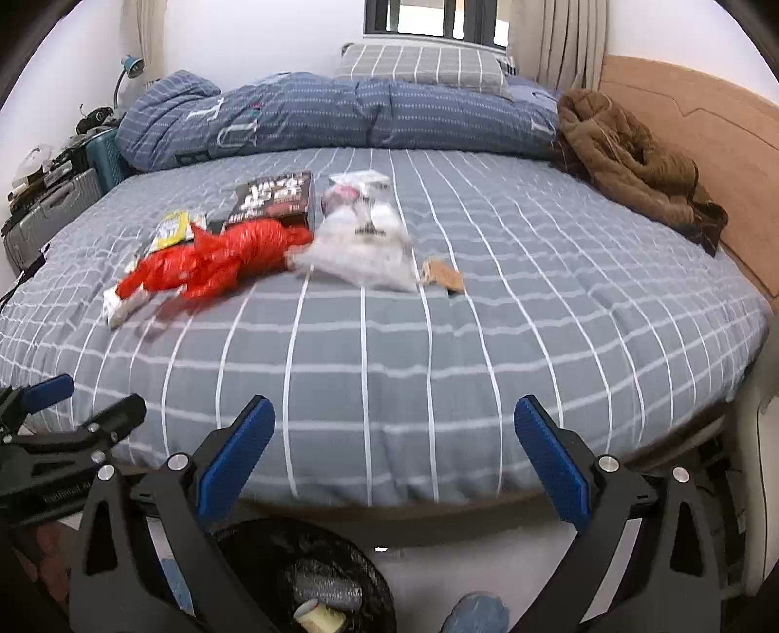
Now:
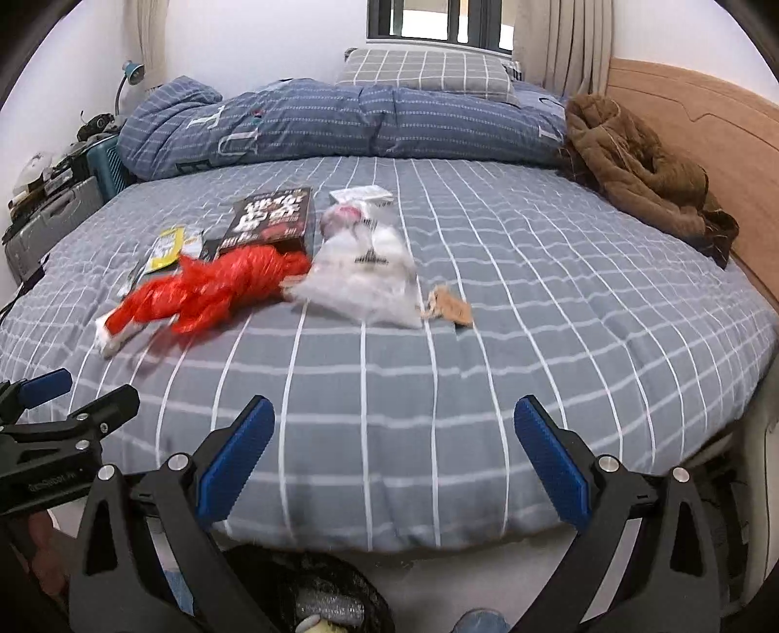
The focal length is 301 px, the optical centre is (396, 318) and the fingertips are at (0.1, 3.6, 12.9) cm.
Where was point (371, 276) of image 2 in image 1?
[370, 247]
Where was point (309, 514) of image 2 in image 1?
[311, 464]
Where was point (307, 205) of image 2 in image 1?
[309, 187]
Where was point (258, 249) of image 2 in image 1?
[264, 222]
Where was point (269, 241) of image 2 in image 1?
[275, 216]
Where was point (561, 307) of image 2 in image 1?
[549, 280]
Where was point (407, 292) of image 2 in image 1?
[403, 262]
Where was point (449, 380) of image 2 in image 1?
[443, 336]
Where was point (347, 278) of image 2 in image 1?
[347, 249]
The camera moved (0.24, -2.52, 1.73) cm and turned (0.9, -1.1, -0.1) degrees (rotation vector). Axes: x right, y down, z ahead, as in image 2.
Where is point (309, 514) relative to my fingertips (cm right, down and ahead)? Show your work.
In image 1: (311, 464)
Lens distortion: too large to triangulate
Depth by eye ≈ 14.3 cm
Right of the camera ≈ -5.0 cm
Down from the camera ≈ 11.5 cm
Offset = (right, down, depth) - fingertips = (-5.0, 11.5, 14.3) - (0.1, 3.6, 12.9) = (-5.1, 7.9, 1.4) cm
Would the fingertips close on that exact spot? no
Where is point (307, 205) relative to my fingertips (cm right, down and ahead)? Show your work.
In image 1: (309, 187)
Lens distortion: too large to triangulate
Depth by eye ≈ 31.5 cm
Right of the camera ≈ -10.1 cm
Down from the camera ≈ -12.8 cm
Offset = (right, down, depth) - fingertips = (-10.1, -12.8, 31.5) - (0.1, 3.6, 12.9) = (-10.2, -16.4, 18.6) cm
Would the fingertips close on that exact spot? no
